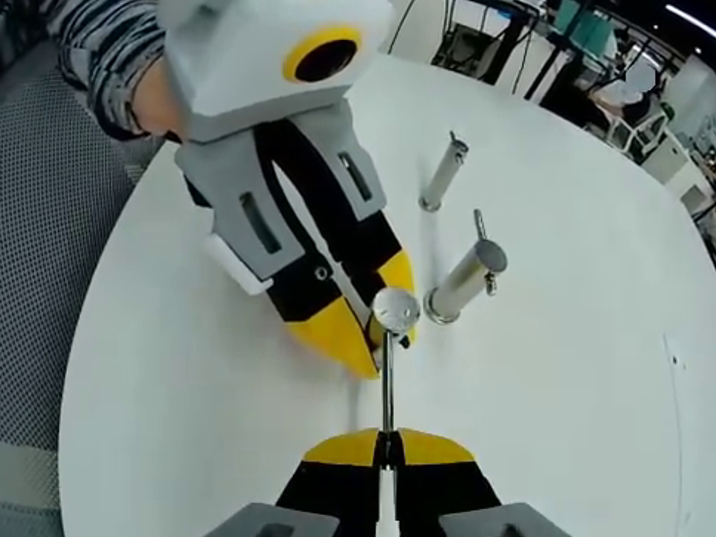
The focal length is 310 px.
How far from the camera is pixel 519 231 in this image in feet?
0.830

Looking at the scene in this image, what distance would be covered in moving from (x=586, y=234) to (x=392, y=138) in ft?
0.774

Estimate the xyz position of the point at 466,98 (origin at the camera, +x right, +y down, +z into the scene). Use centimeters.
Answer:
(15.1, -24.6, 38.0)

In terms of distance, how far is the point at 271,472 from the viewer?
0.130 meters

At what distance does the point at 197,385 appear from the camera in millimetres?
146

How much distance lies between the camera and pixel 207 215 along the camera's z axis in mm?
204

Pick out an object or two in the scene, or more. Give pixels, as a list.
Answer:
- cotter [385,382]

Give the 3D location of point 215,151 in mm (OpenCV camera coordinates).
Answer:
(-54, -45, 104)

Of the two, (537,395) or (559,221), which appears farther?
(559,221)

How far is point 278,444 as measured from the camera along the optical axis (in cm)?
13.9

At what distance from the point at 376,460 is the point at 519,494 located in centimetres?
14.2

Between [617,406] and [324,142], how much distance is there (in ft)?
0.974

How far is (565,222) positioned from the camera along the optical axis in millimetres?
279

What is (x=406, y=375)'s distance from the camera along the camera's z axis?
171mm

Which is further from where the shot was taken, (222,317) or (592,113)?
(592,113)

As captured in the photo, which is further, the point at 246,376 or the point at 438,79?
the point at 438,79

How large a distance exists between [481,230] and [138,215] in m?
0.237

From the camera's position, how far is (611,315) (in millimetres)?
227
